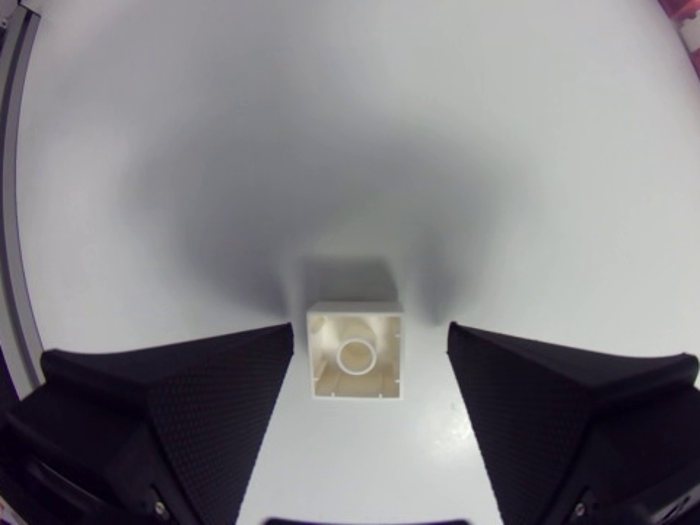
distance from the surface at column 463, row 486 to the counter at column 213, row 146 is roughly 193 mm
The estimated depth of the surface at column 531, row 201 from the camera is 116 mm.
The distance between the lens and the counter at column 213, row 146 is 128 mm.
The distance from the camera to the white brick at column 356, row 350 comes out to 108 mm.
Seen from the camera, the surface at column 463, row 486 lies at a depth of 127 mm.
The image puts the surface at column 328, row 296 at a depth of 127 mm.
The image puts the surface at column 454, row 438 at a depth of 126 mm.
